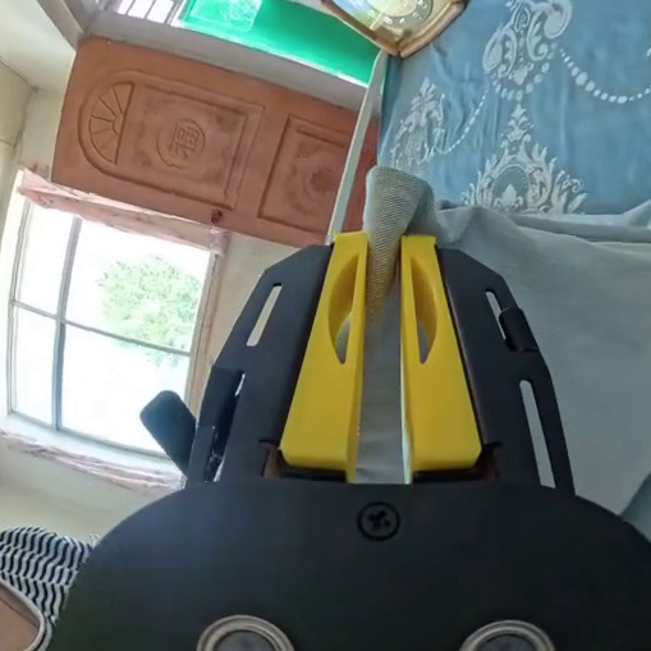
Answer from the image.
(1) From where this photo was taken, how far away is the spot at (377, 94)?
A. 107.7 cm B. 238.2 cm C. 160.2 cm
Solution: A. 107.7 cm
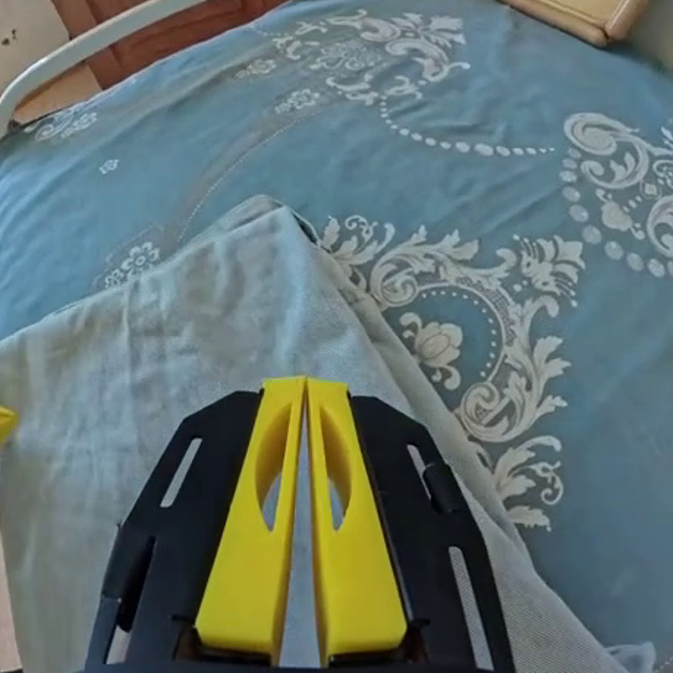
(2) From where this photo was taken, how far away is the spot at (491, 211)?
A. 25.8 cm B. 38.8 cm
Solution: B. 38.8 cm
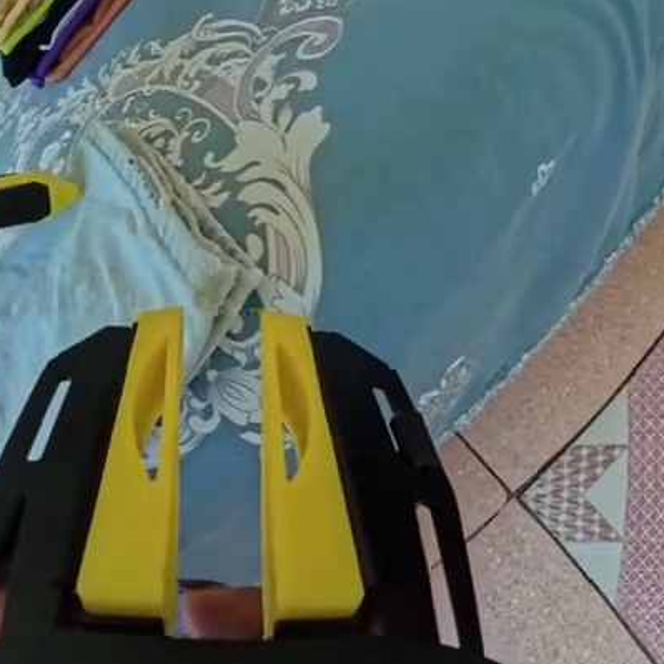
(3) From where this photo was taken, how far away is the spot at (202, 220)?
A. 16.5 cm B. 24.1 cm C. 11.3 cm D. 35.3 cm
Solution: D. 35.3 cm
